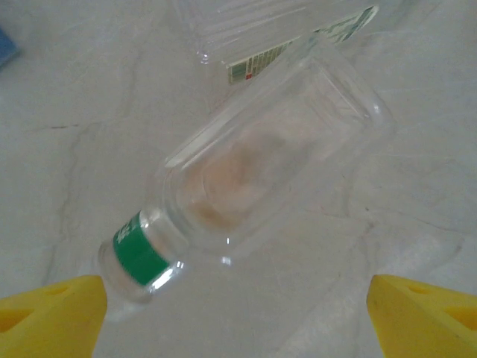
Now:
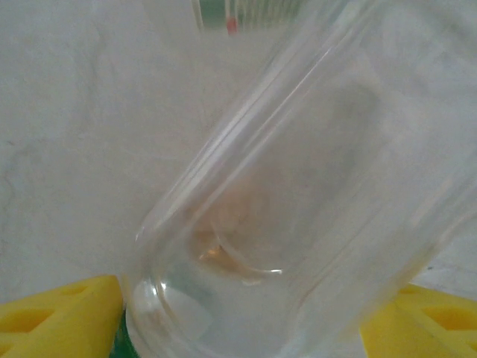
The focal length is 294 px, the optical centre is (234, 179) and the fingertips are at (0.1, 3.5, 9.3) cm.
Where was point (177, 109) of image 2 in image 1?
[189, 100]
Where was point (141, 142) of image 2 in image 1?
[165, 123]
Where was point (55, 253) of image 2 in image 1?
[103, 201]
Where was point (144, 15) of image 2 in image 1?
[168, 39]
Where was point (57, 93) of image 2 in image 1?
[108, 91]
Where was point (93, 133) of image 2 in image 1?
[132, 117]
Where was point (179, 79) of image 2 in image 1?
[191, 81]
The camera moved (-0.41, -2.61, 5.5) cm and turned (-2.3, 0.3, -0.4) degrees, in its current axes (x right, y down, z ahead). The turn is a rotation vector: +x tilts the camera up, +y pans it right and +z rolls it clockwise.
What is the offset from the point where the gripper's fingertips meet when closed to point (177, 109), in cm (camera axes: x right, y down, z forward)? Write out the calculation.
Same point in image 1: (189, 100)
Lens distortion: small
Corrected for the turn = (189, 100) rotated by (2.3, -0.3, 0.4) degrees = (187, 87)
Parallax in y = 87 - 109 = -22 px
Pixels from centre = 87 - 179 = -92 px
Depth = (focal length * move down - pixels from centre * move ahead) / parallax = (294 * (-2.61) - (-92) * 5.5) / (-22) = (-767.34 - (-506)) / (-22) = -261.34 / (-22) = 11.9 cm
Right of the camera = (x - centre x) * depth / focal length = (177 - 234) * 11.9 / 294 = -2.3 cm
Down from the camera = (y - centre y) * depth / focal length = (109 - 179) * 11.9 / 294 = -2.8 cm
Offset = (right, down, depth) - fingertips = (-2.3, -2.8, 11.9) - (0.1, 3.5, 9.3) = (-2.4, -6.3, 2.6) cm
Would the fingertips close on that exact spot? no
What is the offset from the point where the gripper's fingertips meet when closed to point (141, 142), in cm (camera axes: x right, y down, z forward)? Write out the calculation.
Same point in image 1: (165, 123)
Lens distortion: small
Corrected for the turn = (165, 123) rotated by (2.3, -0.3, 0.4) degrees = (163, 110)
Parallax in y = 110 - 142 = -32 px
Pixels from centre = 110 - 179 = -69 px
Depth = (focal length * move down - pixels from centre * move ahead) / parallax = (294 * (-2.61) - (-69) * 5.5) / (-32) = (-767.34 - (-379.5)) / (-32) = -387.84 / (-32) = 12.1 cm
Right of the camera = (x - centre x) * depth / focal length = (141 - 234) * 12.1 / 294 = -3.8 cm
Down from the camera = (y - centre y) * depth / focal length = (142 - 179) * 12.1 / 294 = -1.5 cm
Offset = (right, down, depth) - fingertips = (-3.8, -1.5, 12.1) - (0.1, 3.5, 9.3) = (-3.9, -5.0, 2.8) cm
Would the fingertips close on that exact spot? no
